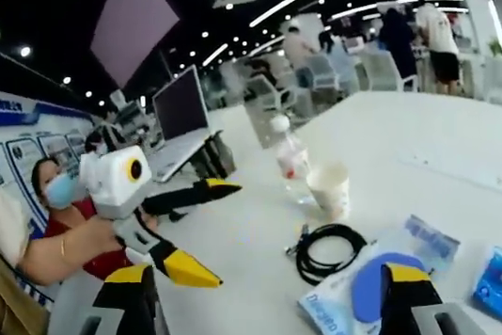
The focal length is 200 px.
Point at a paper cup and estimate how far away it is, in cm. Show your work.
Pixel: (327, 180)
Endpoints: (326, 165), (329, 215)
Size in pixels = sqrt((329 - 326)^2 + (215 - 165)^2) = 50 px
Actual size: about 8.6 cm
Distance from the camera = focal length * actual size / size in pixels = 200 * 8.6 / 50 = 34.4 cm
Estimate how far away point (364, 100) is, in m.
0.79
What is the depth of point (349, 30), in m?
2.31
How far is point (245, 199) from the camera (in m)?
0.49
